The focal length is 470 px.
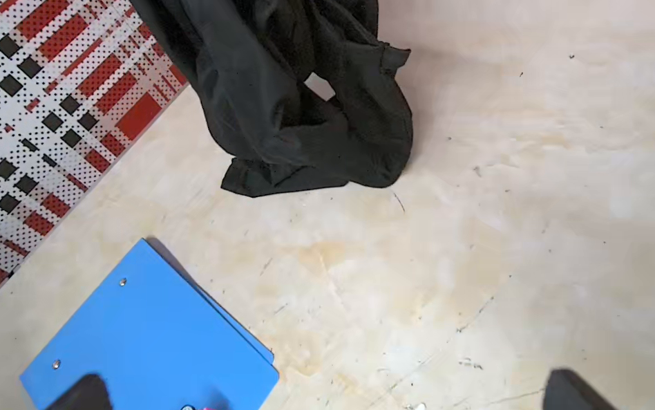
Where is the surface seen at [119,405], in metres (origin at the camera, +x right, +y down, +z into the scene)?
(-0.181, 0.159, 0.433)

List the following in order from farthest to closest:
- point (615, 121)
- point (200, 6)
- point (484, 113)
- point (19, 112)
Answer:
point (19, 112) > point (484, 113) > point (615, 121) > point (200, 6)

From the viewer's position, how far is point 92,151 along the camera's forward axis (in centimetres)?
68.9

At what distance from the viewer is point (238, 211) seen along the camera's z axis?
0.500m

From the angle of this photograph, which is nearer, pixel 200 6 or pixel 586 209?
pixel 200 6

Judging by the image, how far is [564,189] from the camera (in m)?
0.371

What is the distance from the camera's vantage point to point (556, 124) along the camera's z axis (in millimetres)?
402

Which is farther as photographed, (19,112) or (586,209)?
(19,112)

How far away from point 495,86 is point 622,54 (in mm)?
112

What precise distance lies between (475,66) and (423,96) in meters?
0.061

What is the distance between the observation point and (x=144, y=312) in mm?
471

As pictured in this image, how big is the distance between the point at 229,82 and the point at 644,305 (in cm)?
30.7

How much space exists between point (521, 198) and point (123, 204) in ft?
1.509

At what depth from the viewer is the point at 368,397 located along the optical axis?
35.7cm

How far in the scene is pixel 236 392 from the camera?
0.399 m

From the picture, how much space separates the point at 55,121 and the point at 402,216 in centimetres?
51.0

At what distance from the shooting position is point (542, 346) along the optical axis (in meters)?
0.327

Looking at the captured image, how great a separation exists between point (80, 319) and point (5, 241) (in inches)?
10.23

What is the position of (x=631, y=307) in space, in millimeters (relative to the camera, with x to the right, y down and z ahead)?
(200, 61, 316)

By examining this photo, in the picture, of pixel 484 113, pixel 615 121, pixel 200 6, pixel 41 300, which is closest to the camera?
pixel 200 6

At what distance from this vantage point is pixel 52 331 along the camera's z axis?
521 millimetres

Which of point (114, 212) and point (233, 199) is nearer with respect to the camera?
point (233, 199)

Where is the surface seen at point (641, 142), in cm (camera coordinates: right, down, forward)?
(25.0, -4.8, 36.4)
